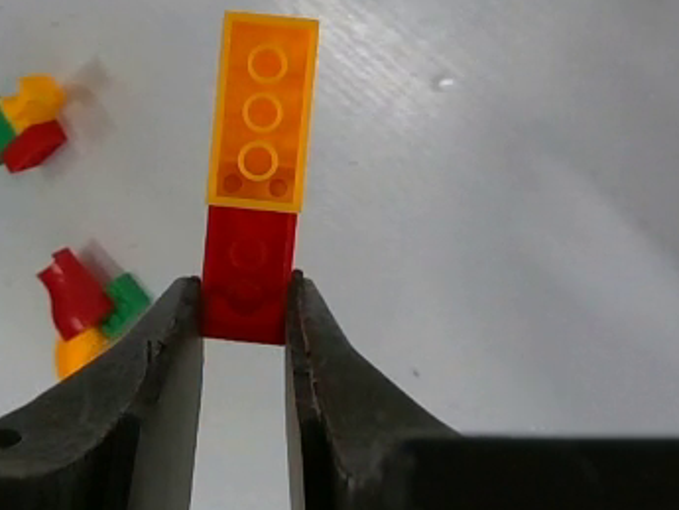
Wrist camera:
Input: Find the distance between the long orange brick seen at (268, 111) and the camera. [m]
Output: 0.125
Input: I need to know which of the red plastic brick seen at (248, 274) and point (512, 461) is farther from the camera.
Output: red plastic brick seen at (248, 274)
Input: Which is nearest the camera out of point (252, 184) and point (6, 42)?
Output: point (252, 184)
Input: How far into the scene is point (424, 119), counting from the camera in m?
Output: 0.243
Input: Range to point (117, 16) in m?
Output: 0.279
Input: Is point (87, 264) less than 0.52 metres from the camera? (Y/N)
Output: Y
